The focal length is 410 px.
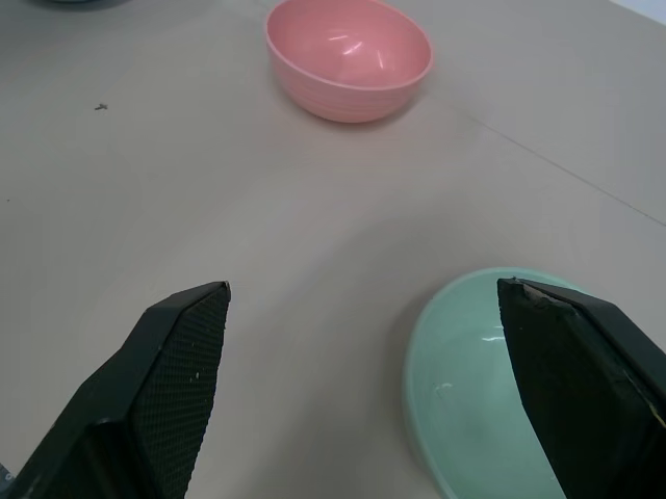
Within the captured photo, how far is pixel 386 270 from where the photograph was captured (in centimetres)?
26.8

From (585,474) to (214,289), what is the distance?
0.261ft

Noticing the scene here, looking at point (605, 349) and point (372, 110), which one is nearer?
point (605, 349)

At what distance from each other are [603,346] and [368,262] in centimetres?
20.5

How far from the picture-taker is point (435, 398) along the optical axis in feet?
0.69

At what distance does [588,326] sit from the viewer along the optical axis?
69 millimetres

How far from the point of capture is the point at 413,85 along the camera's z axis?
303 millimetres

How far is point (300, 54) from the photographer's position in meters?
0.34

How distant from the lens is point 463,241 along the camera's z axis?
0.966 feet

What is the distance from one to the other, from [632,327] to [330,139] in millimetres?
283

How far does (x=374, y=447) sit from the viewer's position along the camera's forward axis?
8.12 inches

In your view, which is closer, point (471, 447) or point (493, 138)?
point (471, 447)

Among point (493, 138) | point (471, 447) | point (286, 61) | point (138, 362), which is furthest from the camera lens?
point (493, 138)

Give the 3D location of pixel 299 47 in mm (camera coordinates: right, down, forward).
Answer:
(-24, -170, 343)

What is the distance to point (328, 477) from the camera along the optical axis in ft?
0.64

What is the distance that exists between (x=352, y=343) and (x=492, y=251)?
0.430ft

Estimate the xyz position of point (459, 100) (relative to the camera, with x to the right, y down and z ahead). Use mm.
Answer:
(125, -141, 385)

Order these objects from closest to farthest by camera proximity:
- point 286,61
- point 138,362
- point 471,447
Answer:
1. point 138,362
2. point 471,447
3. point 286,61

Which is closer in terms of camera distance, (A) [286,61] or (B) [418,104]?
(A) [286,61]

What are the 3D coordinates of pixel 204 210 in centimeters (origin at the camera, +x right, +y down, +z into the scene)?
(-8.2, -2.6, 27.2)

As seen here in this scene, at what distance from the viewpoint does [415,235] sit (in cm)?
29.0

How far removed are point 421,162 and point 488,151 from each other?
68 mm
